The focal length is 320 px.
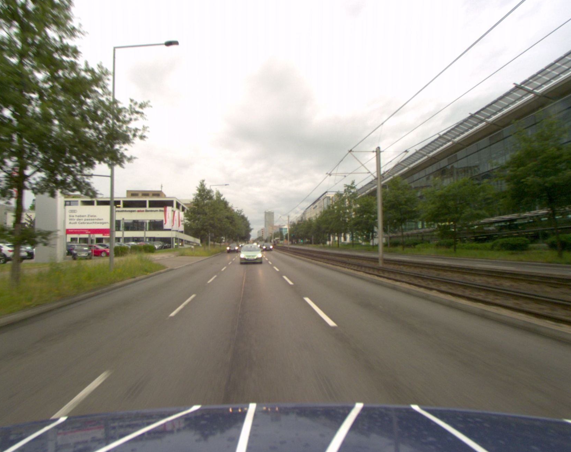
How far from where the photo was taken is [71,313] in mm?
7423

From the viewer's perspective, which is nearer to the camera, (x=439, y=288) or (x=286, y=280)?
(x=439, y=288)

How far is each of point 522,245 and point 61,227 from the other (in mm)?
44288

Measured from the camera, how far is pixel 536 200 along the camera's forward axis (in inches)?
1028

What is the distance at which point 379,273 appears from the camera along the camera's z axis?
17442 mm

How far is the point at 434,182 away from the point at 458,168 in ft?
85.1

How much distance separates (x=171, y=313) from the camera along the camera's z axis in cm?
737

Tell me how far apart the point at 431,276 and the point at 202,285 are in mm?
10106

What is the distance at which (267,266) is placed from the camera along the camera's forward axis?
851 inches

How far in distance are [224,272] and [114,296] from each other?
323 inches

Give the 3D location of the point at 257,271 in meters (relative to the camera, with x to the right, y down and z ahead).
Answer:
(-1.74, 2.63, 17.63)

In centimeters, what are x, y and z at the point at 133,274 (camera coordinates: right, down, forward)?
(-738, 231, 1435)

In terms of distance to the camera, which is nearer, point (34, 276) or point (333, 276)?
point (34, 276)

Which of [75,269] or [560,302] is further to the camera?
[75,269]

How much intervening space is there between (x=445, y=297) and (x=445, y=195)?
33.1 m

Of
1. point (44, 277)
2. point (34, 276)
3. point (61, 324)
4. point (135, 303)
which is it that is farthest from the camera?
point (44, 277)

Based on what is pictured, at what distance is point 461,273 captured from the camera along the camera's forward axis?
1438 cm

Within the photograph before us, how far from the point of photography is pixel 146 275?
48.3 feet

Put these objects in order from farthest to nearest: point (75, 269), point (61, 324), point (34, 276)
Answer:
point (75, 269), point (34, 276), point (61, 324)

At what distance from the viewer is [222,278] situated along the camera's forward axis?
1505 cm

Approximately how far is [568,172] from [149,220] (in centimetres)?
6848

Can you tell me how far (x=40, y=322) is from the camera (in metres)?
6.51

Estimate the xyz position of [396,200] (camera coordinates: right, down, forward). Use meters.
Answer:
(15.22, -3.47, 47.23)
